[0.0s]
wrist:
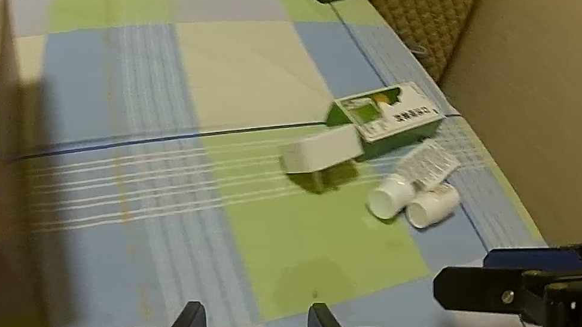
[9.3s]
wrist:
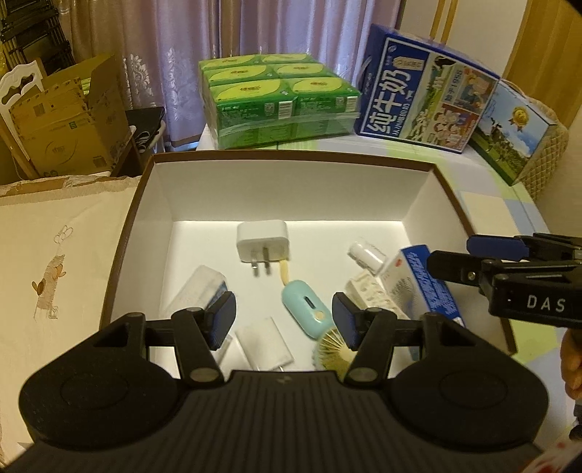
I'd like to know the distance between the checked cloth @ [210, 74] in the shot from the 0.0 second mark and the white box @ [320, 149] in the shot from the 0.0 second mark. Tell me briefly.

Around 158 mm.

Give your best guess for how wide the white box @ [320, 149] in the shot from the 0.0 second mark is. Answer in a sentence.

It's about 29 mm across.

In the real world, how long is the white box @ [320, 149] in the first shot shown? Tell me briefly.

67 mm end to end.

